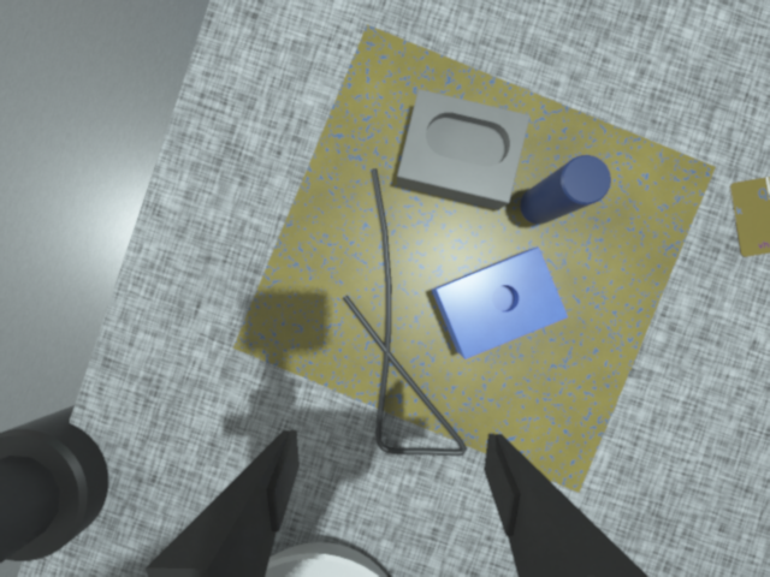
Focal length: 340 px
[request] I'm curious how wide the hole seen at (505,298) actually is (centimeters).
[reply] 2
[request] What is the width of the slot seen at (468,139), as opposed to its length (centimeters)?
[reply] 3
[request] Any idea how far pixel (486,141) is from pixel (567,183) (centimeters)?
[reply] 7
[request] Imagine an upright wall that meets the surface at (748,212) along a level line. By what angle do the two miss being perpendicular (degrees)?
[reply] 0
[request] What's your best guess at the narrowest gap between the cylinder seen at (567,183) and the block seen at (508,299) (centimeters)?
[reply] 2
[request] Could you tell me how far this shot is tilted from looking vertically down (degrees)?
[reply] 1
